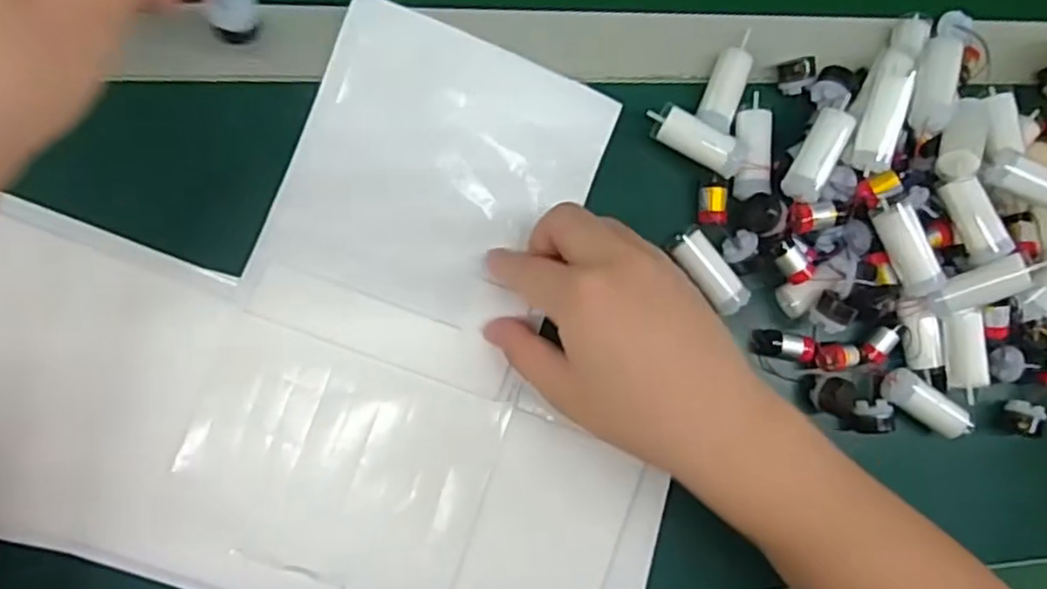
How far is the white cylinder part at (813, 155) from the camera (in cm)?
36.7
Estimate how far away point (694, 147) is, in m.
0.370
